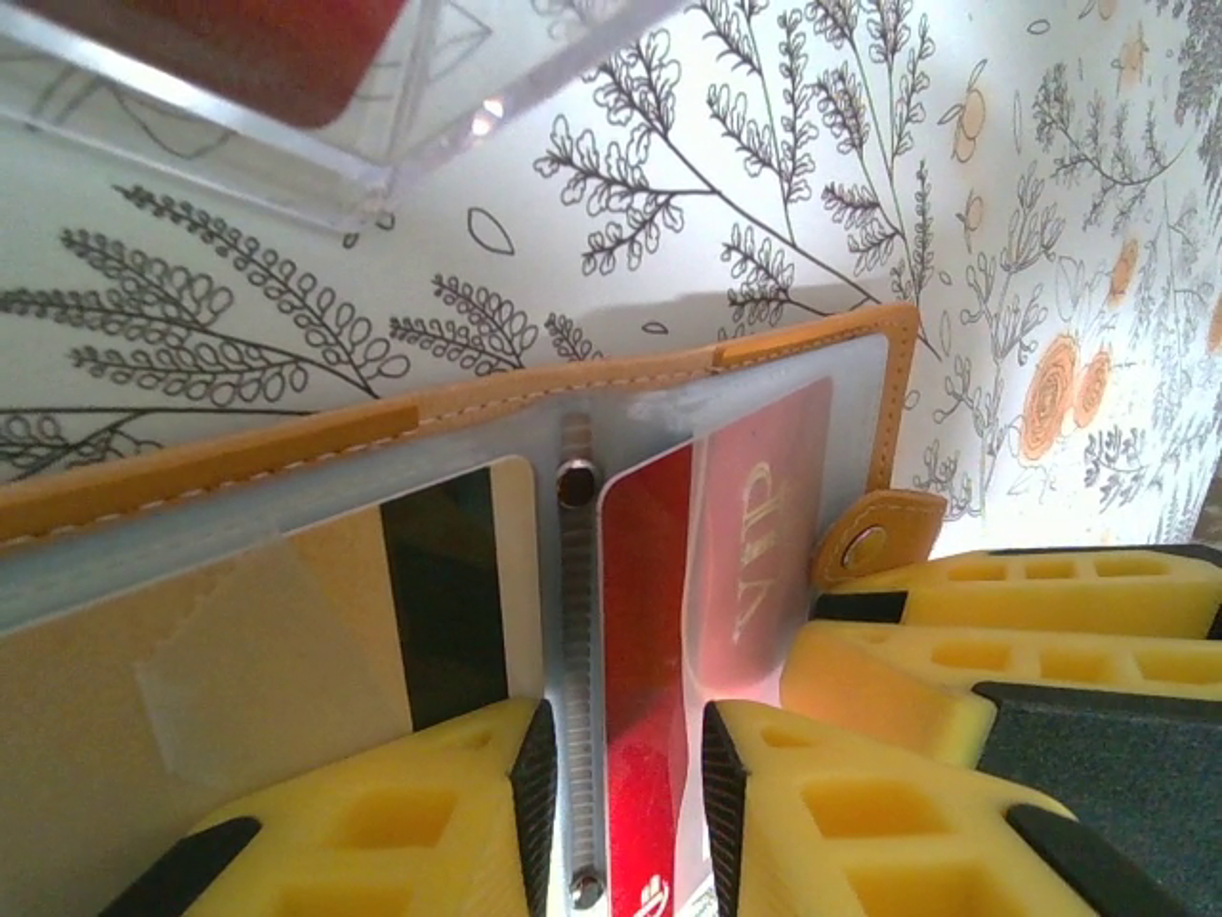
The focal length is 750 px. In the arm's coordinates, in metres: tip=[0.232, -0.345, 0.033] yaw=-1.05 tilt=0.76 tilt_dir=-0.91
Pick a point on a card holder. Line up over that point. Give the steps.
Card holder: pixel (316, 488)
Spot straight below the gripper: (599, 709)
Gap right in the image ~ -0.028 m
Gap up in the image ~ 0.038 m
Image right, in the arm's axes = (cos(yaw), sin(yaw)) = (cos(-1.05), sin(-1.05)) = (0.498, -0.867)
Image up, in the arm's axes = (-sin(yaw), cos(yaw)) = (0.867, 0.498)
Move = gap right * image right + gap up * image up = -0.028 * (0.498, -0.867) + 0.038 * (0.867, 0.498) = (0.019, 0.043) m
Target = tip + move = (0.232, -0.345) + (0.019, 0.043) = (0.251, -0.302) m
Distance to move = sqrt(0.019**2 + 0.043**2) = 0.047 m
Lined up to begin with (within 0.02 m)? 0.047 >= 0.02, so no
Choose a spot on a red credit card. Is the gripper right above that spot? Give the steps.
Red credit card: pixel (291, 62)
Spot straight below the gripper: (599, 709)
Gap right in the image ~ -0.023 m
Gap up in the image ~ 0.076 m
Image right, in the arm's axes = (cos(yaw), sin(yaw)) = (cos(-1.05), sin(-1.05)) = (0.498, -0.867)
Image up, in the arm's axes = (-sin(yaw), cos(yaw)) = (0.867, 0.498)
Move = gap right * image right + gap up * image up = -0.023 * (0.498, -0.867) + 0.076 * (0.867, 0.498) = (0.054, 0.058) m
Target = tip + move = (0.232, -0.345) + (0.054, 0.058) = (0.286, -0.287) m
Distance to move = sqrt(0.054**2 + 0.058**2) = 0.079 m
Lined up (within 0.02 m)? 0.079 >= 0.02, so no
